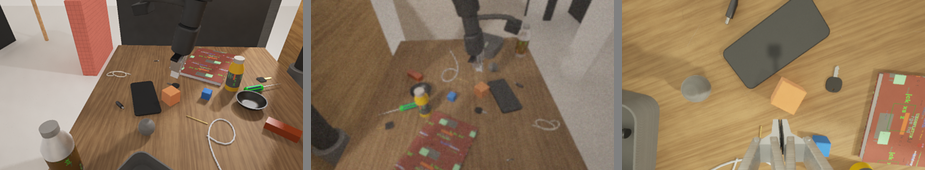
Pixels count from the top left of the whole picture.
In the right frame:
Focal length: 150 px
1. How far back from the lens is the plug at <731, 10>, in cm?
22.8 cm.
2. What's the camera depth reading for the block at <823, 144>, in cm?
25.8 cm.
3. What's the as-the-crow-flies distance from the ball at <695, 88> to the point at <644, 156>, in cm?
16.3 cm.
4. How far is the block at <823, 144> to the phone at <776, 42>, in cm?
18.5 cm.
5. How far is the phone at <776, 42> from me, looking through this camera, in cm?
24.0 cm.
